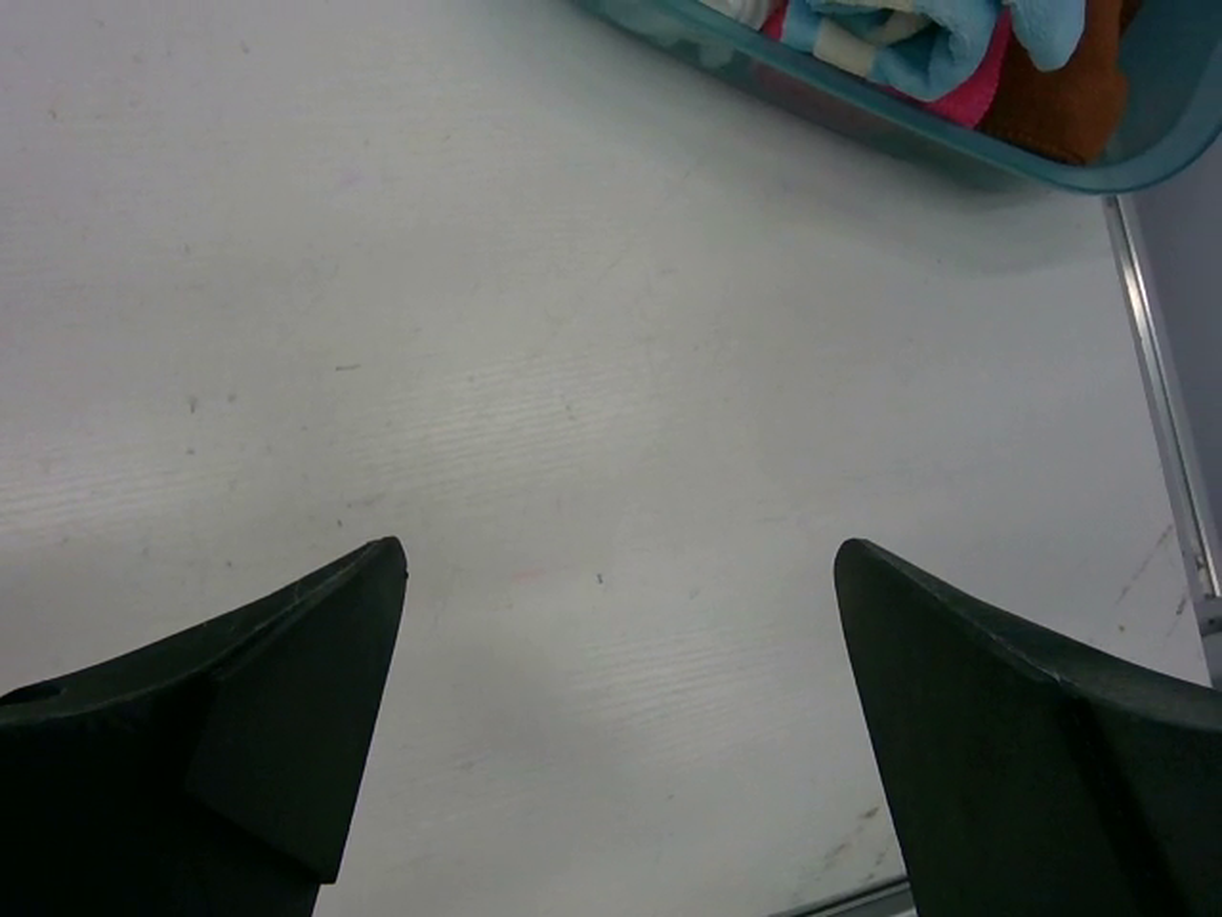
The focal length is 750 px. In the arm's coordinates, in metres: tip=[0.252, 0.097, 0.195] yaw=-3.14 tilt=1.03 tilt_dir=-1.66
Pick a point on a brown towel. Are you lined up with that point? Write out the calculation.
Brown towel: at (1062, 115)
Spot straight below the gripper: (557, 573)
Gap right in the image: about 0.214 m
Gap up in the image: about 0.200 m
Image right, in the arm's axes = (cos(yaw), sin(yaw)) = (cos(-3.14), sin(-3.14)) = (-1.000, -0.002)
Image up, in the arm's axes = (-sin(yaw), cos(yaw)) = (0.002, -1.000)
Move = gap right * image right + gap up * image up = 0.214 * (-1.000, -0.002) + 0.200 * (0.002, -1.000) = (-0.214, -0.200) m
Goal = tip + move = (0.252, 0.097) + (-0.214, -0.200) = (0.038, -0.103) m
Distance to move = sqrt((-0.214)^2 + (-0.200)^2) = 0.293 m
Lined up (within 0.02 m)? 0.293 >= 0.02, so no
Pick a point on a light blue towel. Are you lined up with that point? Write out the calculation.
Light blue towel: at (919, 48)
Spot straight below the gripper: (557, 573)
Gap right in the image: about 0.130 m
Gap up in the image: about 0.201 m
Image right, in the arm's axes = (cos(yaw), sin(yaw)) = (cos(-3.14), sin(-3.14)) = (-1.000, -0.002)
Image up, in the arm's axes = (-sin(yaw), cos(yaw)) = (0.002, -1.000)
Move = gap right * image right + gap up * image up = 0.130 * (-1.000, -0.002) + 0.201 * (0.002, -1.000) = (-0.130, -0.201) m
Goal = tip + move = (0.252, 0.097) + (-0.130, -0.201) = (0.122, -0.104) m
Distance to move = sqrt((-0.130)^2 + (-0.201)^2) = 0.239 m
Lined up (within 0.02 m)? 0.239 >= 0.02, so no
